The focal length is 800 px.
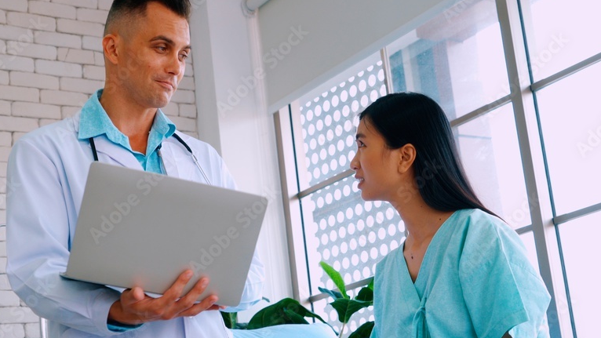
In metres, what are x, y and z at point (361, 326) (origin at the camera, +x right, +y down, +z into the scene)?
(0.30, 0.77, 3.93)

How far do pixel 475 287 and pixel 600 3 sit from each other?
6.68 feet

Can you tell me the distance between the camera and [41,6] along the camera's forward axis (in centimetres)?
469

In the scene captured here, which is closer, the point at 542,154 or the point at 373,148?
the point at 373,148

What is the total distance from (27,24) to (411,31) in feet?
7.13

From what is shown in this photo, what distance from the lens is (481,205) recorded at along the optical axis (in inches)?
75.3

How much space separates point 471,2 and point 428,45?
342 millimetres

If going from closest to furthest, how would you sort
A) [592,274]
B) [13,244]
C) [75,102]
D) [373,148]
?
[13,244]
[373,148]
[592,274]
[75,102]

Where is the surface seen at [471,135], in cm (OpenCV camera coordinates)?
(82, -16, 384)

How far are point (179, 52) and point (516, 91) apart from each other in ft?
6.81

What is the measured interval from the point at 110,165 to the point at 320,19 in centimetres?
334

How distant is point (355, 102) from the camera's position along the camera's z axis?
4597 mm

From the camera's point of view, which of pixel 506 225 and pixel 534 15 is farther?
pixel 534 15

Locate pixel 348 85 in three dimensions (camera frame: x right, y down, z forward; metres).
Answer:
(0.28, -0.49, 4.67)

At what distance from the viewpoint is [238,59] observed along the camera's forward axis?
5.09 meters

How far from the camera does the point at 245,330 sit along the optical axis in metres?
3.09

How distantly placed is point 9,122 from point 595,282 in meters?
3.09

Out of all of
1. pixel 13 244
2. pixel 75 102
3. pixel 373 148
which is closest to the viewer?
pixel 13 244

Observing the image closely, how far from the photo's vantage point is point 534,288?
1713 millimetres

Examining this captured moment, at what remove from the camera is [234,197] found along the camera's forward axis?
1.50 m

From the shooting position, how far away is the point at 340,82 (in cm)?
472

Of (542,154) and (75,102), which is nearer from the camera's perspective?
(542,154)

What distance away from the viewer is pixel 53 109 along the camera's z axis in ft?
14.9
